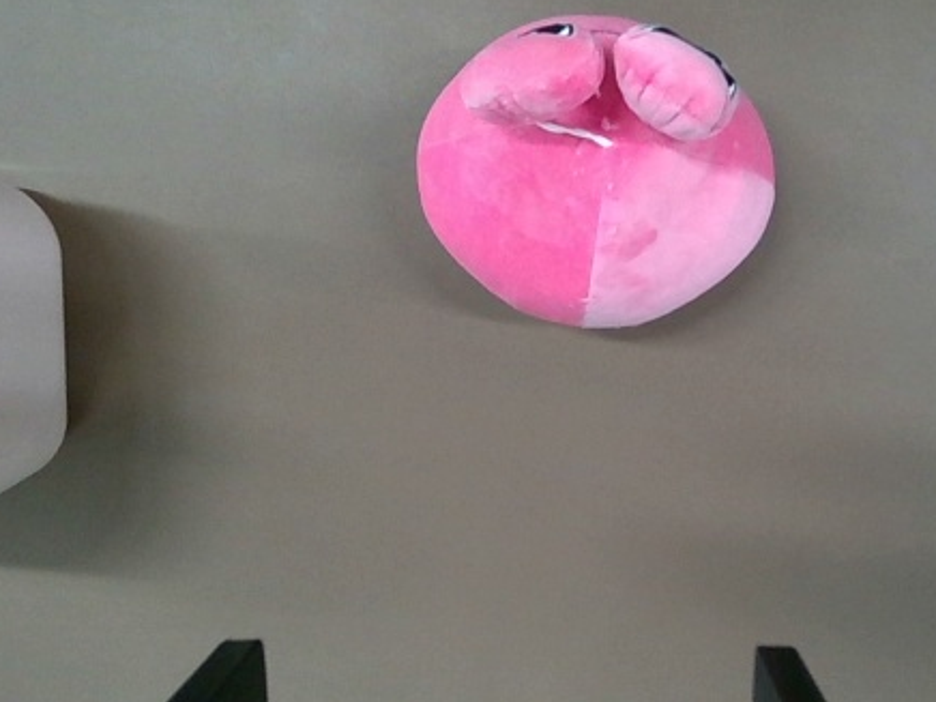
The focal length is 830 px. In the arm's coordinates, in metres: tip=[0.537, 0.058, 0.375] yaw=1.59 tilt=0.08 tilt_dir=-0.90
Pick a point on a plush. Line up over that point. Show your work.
Plush: pixel (595, 157)
Where the gripper would land: (586, 362)
Offset right in the image ≈ 0.010 m
Offset up in the image ≈ 0.117 m
Image right, in the arm's axes = (cos(yaw), sin(yaw)) = (cos(1.59), sin(1.59)) = (-0.019, 1.000)
Image up, in the arm's axes = (-sin(yaw), cos(yaw)) = (-1.000, -0.019)
Move = offset right × image right + offset up × image up = 0.010 × (-0.019, 1.000) + 0.117 × (-1.000, -0.019) = (-0.117, 0.008) m
New position = tip + move = (0.537, 0.058) + (-0.117, 0.008) = (0.420, 0.066) m
Length of the move = √((-0.117)² + 0.008²) = 0.117 m
Lined up before moving (within 0.02 m)? 0.117 ≥ 0.02, so no
